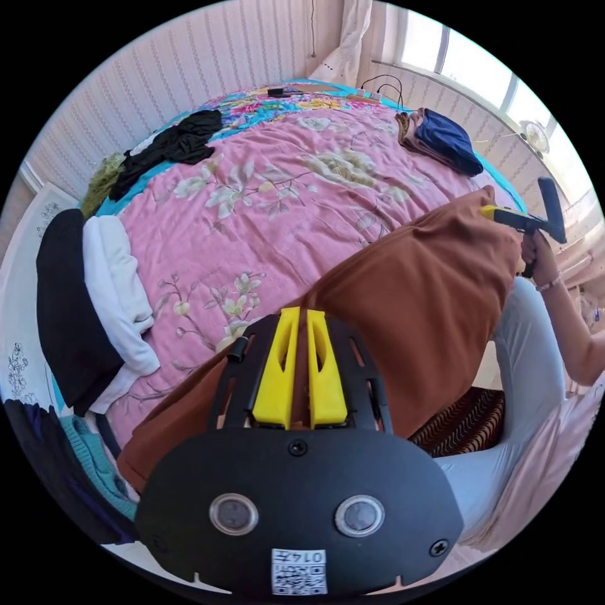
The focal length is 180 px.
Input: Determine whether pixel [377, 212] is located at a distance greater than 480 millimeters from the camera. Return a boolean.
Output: False
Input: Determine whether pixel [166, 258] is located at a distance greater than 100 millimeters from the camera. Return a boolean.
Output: True
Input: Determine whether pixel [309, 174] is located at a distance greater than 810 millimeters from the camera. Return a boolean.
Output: False
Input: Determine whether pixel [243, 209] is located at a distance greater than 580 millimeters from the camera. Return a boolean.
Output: False
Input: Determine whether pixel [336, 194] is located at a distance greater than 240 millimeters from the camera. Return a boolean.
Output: True
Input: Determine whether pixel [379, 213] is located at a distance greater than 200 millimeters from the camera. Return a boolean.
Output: True
